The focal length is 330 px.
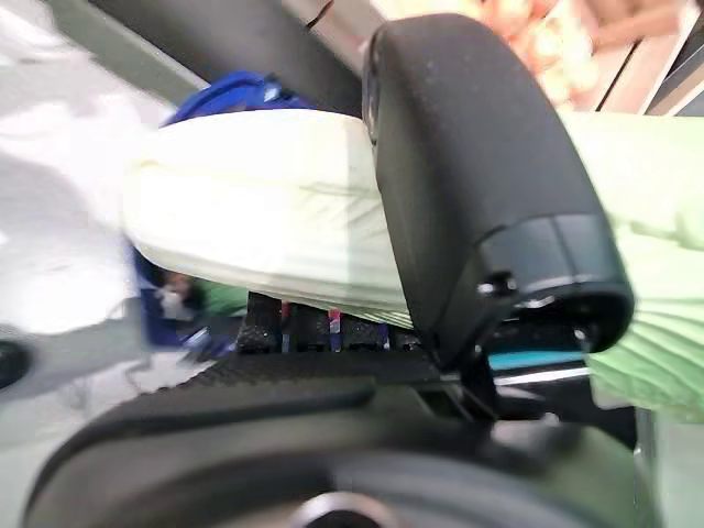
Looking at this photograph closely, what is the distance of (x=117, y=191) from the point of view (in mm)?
564

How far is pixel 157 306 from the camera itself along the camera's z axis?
0.958 ft

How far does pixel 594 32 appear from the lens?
0.53 m

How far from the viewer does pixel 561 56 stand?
46.0cm

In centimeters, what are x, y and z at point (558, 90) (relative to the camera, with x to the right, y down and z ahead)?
(29.7, -23.3, 46.9)

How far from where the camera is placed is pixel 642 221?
0.09 meters

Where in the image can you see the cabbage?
(253,221)

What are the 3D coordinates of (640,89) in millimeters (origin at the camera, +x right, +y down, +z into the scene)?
(414, -235, 465)

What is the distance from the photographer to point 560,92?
18.59 inches

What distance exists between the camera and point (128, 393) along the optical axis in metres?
0.55

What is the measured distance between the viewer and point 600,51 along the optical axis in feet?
1.76
